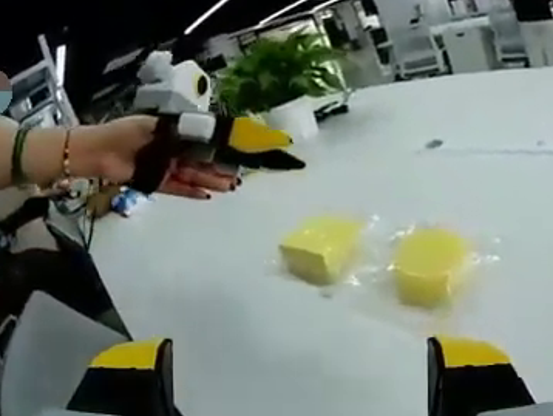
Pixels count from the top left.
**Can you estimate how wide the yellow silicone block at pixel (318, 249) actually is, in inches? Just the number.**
3.5

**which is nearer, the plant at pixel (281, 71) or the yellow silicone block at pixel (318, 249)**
yellow silicone block

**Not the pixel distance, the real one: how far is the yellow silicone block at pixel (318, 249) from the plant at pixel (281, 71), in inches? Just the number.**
23.9

